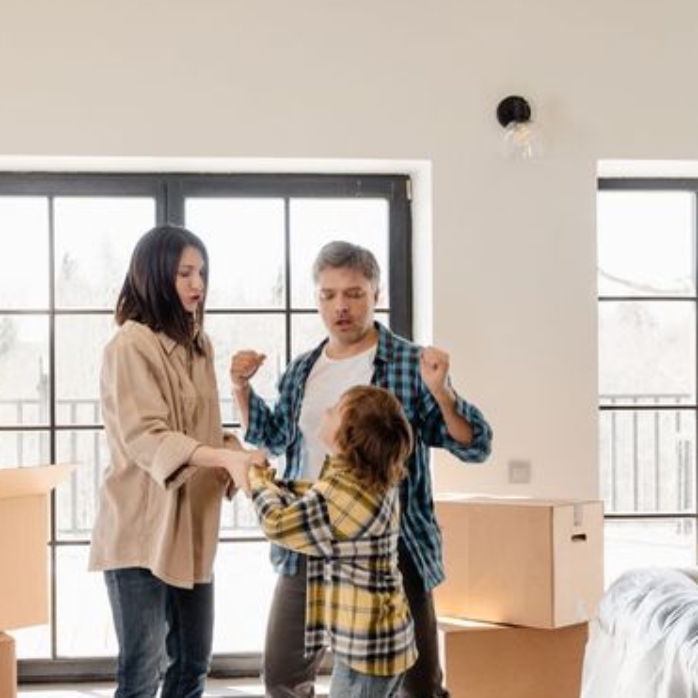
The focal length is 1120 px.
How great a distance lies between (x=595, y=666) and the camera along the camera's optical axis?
8.47 feet

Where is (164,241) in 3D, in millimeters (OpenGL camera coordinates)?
(-395, 230, -2386)

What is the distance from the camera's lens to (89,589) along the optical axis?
3545 millimetres

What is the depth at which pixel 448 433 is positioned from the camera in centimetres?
256

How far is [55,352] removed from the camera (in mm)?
3523

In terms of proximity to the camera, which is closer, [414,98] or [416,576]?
[416,576]

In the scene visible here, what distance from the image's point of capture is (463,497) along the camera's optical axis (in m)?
3.13

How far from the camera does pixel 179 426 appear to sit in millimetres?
2401

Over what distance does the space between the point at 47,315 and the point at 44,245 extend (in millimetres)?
222

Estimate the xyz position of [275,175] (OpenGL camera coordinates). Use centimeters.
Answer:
(-24, 56, -361)

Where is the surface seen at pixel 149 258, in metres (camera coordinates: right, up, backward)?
(-0.43, 0.19, -2.40)

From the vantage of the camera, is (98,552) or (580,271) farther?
(580,271)

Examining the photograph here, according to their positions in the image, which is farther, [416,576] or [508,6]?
[508,6]

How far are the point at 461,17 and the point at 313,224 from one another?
0.78m

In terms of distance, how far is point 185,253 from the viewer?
94.2 inches

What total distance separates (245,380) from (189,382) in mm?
180

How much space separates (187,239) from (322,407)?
501mm

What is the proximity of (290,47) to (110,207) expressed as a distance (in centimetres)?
76

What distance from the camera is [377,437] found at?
6.84 ft

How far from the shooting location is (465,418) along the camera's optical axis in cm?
253

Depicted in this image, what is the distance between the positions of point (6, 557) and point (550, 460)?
5.48 ft
